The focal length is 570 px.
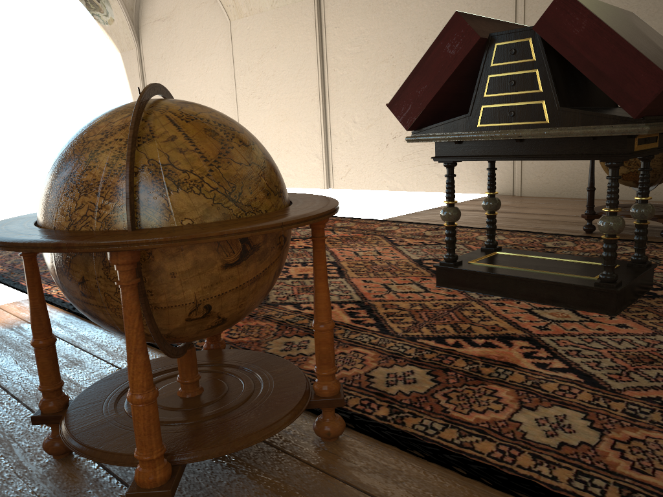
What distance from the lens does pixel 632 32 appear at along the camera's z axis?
3394 millimetres

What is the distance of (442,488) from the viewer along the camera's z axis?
200cm

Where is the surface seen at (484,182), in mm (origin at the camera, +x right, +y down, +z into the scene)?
(2843, -1445, 10658)

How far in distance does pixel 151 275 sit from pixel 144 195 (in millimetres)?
247

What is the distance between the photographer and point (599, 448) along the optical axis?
216 cm

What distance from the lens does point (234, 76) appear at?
14.9m

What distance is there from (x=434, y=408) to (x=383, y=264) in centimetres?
287

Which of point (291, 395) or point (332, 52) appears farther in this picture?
point (332, 52)

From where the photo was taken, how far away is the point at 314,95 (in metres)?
13.1

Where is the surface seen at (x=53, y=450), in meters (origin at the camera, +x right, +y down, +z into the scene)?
(-1.11, 0.76, 2.30)

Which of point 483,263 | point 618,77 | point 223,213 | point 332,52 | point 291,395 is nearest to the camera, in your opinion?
point 223,213

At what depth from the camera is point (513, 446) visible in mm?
2194

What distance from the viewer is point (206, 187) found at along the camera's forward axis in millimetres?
1793

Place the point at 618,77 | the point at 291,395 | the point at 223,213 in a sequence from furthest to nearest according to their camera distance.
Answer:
1. the point at 618,77
2. the point at 291,395
3. the point at 223,213

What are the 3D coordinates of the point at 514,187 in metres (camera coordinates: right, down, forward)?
(3.28, -1.29, 10.28)

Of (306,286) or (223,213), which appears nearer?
(223,213)

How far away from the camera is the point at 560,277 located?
3.90 meters

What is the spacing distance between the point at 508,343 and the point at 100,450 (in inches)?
87.2

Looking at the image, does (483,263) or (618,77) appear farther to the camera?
(483,263)

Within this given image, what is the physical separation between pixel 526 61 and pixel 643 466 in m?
2.49

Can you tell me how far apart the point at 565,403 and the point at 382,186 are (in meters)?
10.1

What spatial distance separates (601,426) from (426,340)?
1.19 m

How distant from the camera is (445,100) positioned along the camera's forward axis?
162 inches
